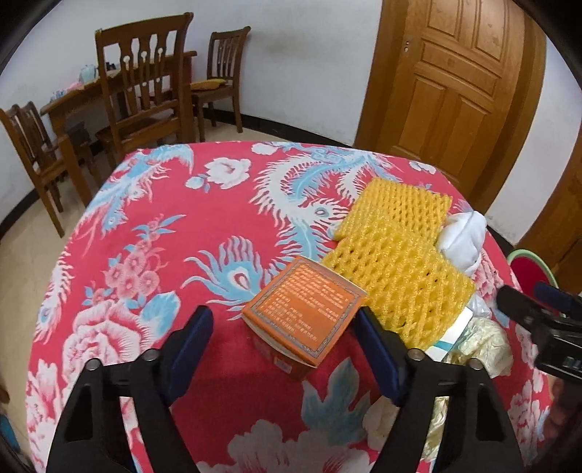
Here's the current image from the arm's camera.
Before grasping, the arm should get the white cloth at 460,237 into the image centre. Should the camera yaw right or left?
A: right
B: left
A
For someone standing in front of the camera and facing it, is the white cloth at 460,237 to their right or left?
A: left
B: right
A
